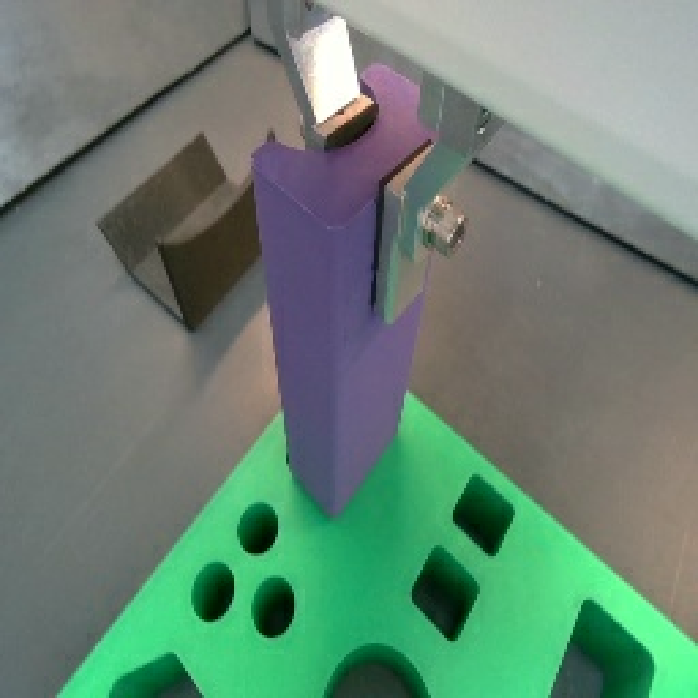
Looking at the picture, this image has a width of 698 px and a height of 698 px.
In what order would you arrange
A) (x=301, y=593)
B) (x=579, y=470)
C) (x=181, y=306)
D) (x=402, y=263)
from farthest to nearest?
(x=181, y=306) > (x=579, y=470) > (x=301, y=593) > (x=402, y=263)

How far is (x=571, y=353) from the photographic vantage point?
33.5 cm

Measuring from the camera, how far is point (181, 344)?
0.341 meters

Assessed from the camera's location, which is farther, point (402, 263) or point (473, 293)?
point (473, 293)

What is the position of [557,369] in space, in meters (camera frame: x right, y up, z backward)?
(0.167, -0.010, -0.328)

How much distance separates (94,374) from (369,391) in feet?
0.824

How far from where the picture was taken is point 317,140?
12.4 cm

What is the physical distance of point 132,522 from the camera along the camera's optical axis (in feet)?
0.914

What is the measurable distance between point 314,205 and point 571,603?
7.77 inches

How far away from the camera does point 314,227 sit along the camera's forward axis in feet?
0.378

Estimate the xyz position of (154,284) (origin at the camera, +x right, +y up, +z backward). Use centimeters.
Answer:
(-15.9, 4.3, -36.3)

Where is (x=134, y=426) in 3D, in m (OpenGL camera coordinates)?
(-0.150, -0.041, -0.310)

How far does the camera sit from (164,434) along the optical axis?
12.06 inches

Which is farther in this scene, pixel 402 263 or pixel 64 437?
pixel 64 437

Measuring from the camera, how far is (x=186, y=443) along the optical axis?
0.995 feet

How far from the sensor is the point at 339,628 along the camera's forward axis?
0.674 ft

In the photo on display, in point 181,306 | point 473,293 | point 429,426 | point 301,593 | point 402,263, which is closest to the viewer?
point 402,263

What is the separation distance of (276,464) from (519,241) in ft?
0.909

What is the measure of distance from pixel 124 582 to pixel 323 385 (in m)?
0.191

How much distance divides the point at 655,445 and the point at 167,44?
0.561 metres

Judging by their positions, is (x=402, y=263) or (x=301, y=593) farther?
(x=301, y=593)

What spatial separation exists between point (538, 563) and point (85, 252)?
0.403m

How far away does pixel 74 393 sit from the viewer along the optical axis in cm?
32.2
